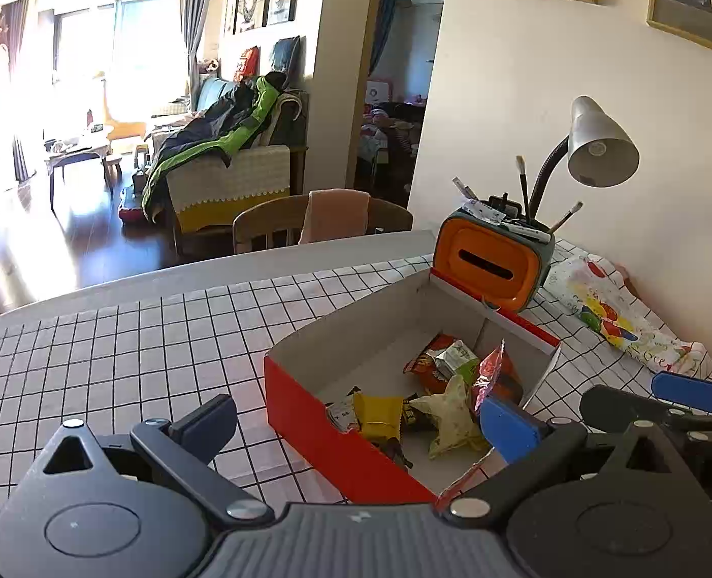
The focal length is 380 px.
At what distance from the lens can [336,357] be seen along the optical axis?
1.455ft

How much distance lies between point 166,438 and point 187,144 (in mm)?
1991

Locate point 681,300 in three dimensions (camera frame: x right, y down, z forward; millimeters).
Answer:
(732, 16, 624)

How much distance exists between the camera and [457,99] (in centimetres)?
110.0

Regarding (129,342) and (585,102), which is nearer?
(129,342)

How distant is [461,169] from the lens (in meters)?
1.167

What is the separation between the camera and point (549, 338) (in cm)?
41.9

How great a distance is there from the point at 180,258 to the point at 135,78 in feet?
9.779

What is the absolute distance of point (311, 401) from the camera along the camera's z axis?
0.316 m

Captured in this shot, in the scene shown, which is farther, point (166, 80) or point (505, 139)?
point (166, 80)

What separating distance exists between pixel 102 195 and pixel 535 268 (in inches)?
140.04

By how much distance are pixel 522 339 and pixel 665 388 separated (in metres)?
0.267

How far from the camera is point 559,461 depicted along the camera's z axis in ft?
0.232

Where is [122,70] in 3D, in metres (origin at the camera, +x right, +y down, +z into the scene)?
(-2.637, -2.514, 3.181)

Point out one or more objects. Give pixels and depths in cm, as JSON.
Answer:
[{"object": "wooden chair", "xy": [271, 222], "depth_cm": 86.7}, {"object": "red cardboard box", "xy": [306, 420], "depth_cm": 33.4}, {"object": "grey desk lamp", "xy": [599, 145], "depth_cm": 53.7}, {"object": "printed bag", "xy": [612, 313], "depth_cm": 63.7}]

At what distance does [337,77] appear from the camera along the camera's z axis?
1960 mm

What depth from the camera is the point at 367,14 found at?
178.5 centimetres

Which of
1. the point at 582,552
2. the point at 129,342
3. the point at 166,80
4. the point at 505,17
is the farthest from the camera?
the point at 166,80
